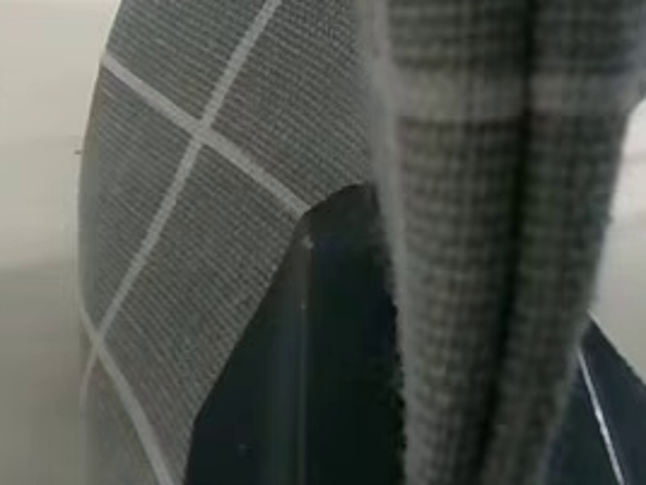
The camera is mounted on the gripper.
Query: Please determine whether the spot at pixel x=627, y=39 is closer to the camera than the bunched grey fabric at x=280, y=179. (Y/N)
Result: Y
Query: Please determine whether the spot at pixel x=116, y=83 is closer to the camera than the spot at pixel x=268, y=194. (Y/N)
Result: N
Query: Please determine whether the spot at pixel x=102, y=201 is closer to the camera than the spot at pixel x=273, y=90. (Y/N)
Result: N
